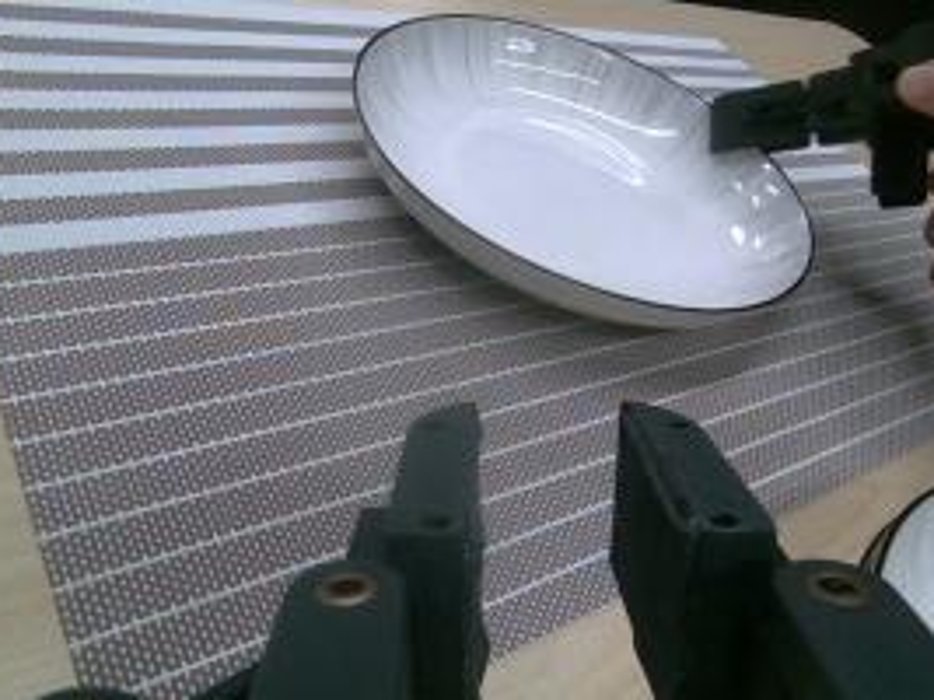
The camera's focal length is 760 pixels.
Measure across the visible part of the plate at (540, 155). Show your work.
Physical size ≈ 17.3 cm
Opposite edges: (359, 67), (794, 284)
Size in pixels = √((794 - 359)² + (284 - 67)²) = 486 px
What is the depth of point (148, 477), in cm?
17.6
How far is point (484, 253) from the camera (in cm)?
23.1
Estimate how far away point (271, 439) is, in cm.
19.3
